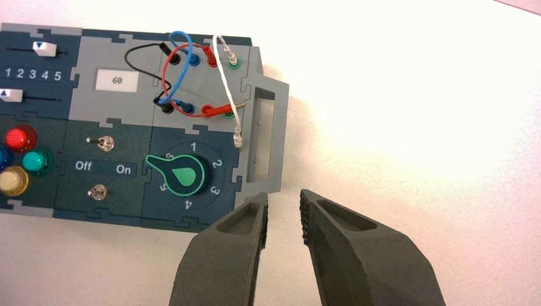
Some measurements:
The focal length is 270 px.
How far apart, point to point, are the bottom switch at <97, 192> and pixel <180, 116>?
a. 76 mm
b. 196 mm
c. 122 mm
c. 122 mm

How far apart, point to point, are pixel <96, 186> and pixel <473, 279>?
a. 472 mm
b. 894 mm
a. 472 mm

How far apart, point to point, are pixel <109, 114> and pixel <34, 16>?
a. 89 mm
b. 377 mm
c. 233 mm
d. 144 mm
c. 233 mm

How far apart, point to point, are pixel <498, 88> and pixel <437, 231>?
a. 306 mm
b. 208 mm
b. 208 mm

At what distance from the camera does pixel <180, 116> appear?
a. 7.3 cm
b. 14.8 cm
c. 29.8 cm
c. 29.8 cm

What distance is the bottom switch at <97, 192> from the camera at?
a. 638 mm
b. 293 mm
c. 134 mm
b. 293 mm

